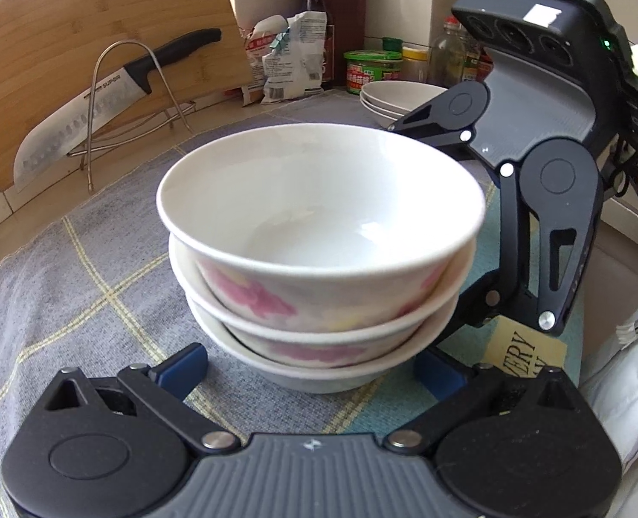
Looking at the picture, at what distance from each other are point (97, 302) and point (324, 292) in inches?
6.84

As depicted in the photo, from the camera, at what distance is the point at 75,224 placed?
8.80 inches

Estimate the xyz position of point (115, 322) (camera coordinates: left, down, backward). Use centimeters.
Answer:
(11.8, 3.6, -15.4)

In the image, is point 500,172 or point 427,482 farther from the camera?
point 500,172

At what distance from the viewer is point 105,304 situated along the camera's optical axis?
0.537ft

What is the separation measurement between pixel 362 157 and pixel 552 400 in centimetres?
12.4

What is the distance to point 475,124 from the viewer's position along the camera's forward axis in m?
0.15

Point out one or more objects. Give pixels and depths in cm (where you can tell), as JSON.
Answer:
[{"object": "wooden board", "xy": [80, 48]}, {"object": "knife", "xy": [102, 108], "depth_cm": 24.9}, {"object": "grey checked mat", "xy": [80, 275], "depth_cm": 18.0}]

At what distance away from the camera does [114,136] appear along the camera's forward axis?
0.32 metres

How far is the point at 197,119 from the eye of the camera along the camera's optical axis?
41.4 cm

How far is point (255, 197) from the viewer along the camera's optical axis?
0.455 feet

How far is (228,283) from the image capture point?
73 mm

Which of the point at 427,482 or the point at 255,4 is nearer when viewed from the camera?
the point at 427,482

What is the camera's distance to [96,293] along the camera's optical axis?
0.17 m

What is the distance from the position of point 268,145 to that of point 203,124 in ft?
1.04

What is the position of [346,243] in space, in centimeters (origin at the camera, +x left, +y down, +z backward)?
(-1.3, -0.7, -14.6)

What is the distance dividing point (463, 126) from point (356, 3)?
505mm

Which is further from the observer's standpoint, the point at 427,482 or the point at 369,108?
the point at 369,108
